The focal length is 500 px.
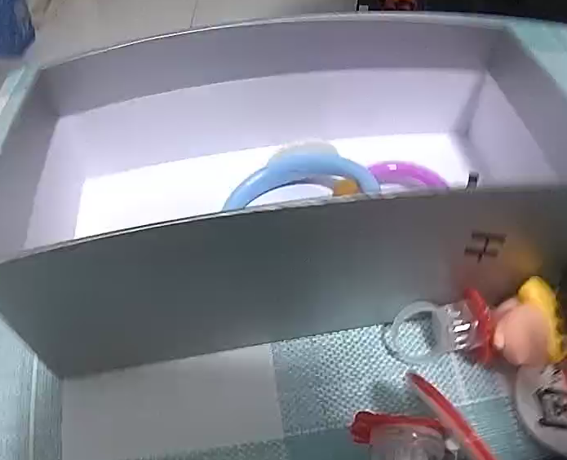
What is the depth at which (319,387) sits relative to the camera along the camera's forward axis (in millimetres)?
149

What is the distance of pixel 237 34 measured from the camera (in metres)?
0.18

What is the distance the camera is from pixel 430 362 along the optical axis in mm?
152

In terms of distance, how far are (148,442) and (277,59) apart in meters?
0.14

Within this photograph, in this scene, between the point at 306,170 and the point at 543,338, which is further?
the point at 306,170

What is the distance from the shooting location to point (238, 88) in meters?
0.20

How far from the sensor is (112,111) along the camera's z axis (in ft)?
0.63

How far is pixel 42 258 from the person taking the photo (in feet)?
0.36

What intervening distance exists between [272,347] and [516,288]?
84 mm

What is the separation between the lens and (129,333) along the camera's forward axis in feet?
0.46

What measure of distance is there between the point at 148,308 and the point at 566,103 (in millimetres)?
144

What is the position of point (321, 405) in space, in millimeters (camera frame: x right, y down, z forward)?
(11, 53, 145)

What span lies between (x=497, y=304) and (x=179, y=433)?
0.11 m

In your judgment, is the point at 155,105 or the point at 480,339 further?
the point at 155,105

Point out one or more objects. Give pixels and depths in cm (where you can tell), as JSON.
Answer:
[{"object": "red ring", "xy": [409, 453]}, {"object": "gray box", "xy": [269, 290], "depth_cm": 13.7}]

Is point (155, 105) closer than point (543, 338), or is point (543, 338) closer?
point (543, 338)

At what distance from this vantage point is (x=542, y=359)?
13.1 cm

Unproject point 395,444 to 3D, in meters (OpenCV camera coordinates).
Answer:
(0.026, 0.051, 0.110)
